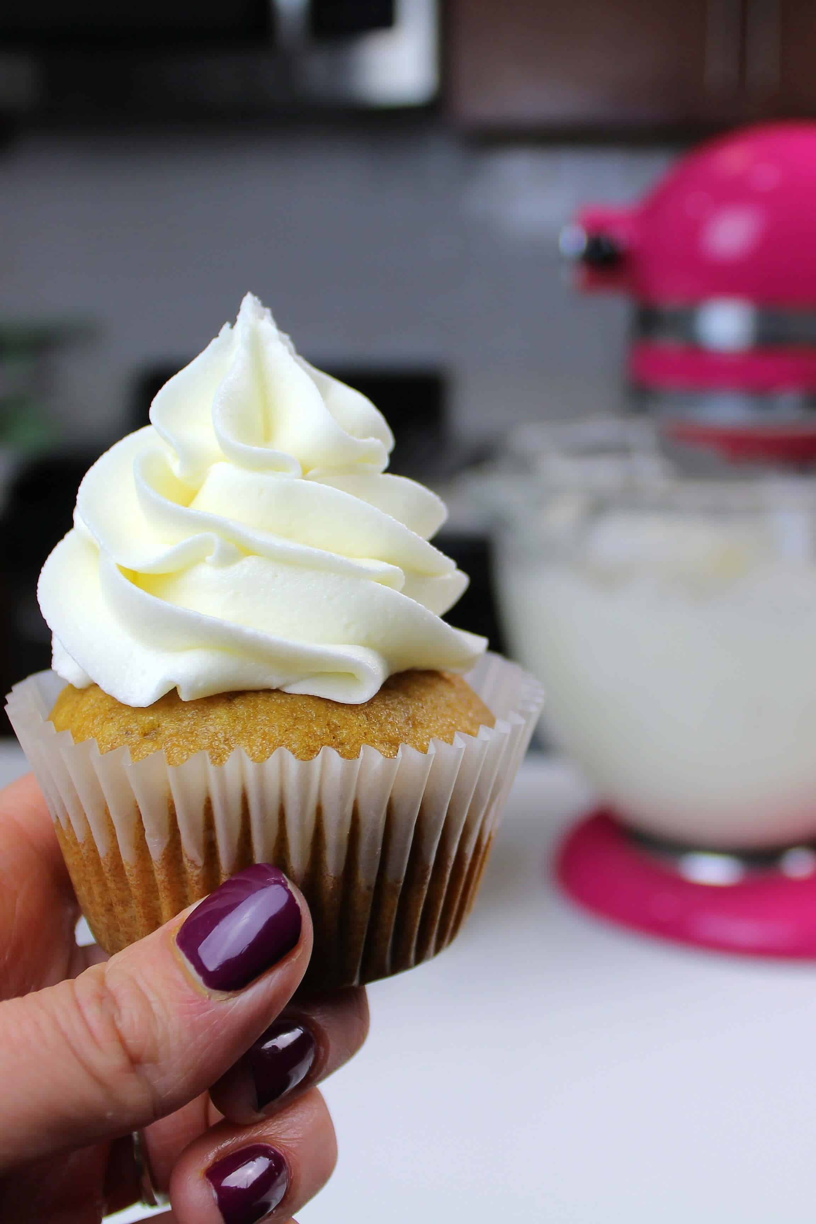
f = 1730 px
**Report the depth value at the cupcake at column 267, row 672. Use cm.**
The cupcake at column 267, row 672 sits about 21.7 cm away.

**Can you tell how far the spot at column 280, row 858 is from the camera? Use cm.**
Roughly 21.5 cm.

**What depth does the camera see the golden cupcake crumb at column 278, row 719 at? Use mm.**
I'd estimate 215 mm.

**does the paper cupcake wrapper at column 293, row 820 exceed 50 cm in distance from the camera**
No

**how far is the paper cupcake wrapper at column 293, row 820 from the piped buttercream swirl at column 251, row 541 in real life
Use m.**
It comes to 0.036 m.

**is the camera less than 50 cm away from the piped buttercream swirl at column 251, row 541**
Yes

